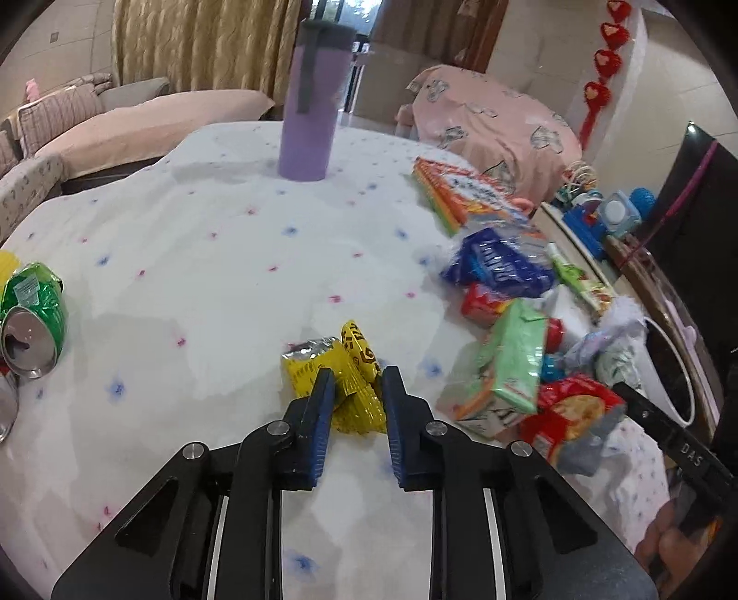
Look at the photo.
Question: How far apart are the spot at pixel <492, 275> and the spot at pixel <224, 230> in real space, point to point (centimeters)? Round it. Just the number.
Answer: 23

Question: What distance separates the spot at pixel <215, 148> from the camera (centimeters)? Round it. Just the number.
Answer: 35

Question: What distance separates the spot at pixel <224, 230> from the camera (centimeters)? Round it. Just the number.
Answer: 23

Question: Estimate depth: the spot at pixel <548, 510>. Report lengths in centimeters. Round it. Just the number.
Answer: 5

